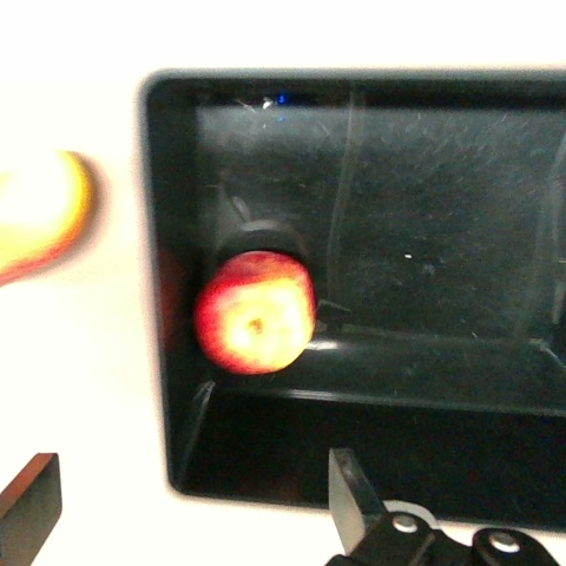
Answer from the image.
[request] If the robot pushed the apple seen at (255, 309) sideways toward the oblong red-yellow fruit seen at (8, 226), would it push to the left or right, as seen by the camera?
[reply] Left.
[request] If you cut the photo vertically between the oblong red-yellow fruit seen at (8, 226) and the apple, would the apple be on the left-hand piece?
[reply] No.
